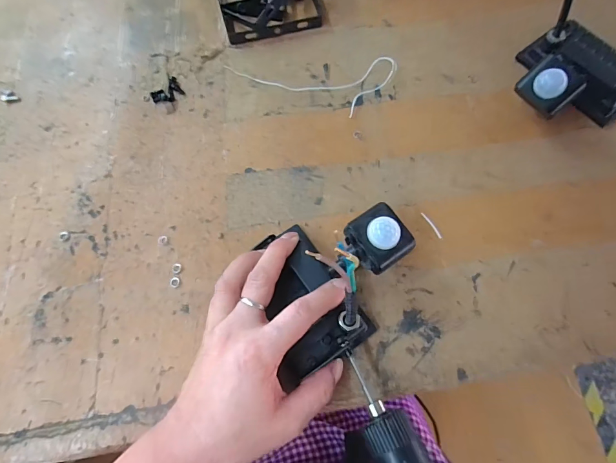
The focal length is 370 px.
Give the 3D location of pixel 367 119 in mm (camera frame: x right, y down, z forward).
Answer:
(57, -109, 360)

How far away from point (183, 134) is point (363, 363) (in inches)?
10.30

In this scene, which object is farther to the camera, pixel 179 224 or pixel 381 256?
pixel 179 224

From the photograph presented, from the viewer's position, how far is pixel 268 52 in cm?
39.3

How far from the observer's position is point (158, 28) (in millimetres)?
398

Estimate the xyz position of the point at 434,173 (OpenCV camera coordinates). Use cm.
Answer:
(11.5, -5.2, 33.6)

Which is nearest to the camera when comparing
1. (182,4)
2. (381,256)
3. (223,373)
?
(223,373)

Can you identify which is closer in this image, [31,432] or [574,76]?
[31,432]

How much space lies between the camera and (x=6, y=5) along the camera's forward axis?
0.412 meters

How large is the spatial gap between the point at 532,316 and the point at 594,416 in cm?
103.7

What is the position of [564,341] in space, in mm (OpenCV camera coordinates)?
(198, 84, 286)

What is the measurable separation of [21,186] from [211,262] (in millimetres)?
189

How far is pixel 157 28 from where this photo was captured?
398mm

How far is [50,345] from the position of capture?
285mm

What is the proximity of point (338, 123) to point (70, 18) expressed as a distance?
321 mm

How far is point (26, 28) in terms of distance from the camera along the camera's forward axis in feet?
1.316

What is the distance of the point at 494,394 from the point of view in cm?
97.4

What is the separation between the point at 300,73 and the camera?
0.378m

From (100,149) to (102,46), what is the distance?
13.1 centimetres

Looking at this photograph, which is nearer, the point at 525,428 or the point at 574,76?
the point at 574,76

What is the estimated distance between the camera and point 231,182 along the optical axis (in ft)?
1.114

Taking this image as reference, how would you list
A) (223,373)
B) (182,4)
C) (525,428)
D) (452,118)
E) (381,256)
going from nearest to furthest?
(223,373), (381,256), (452,118), (182,4), (525,428)

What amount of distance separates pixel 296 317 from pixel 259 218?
113mm
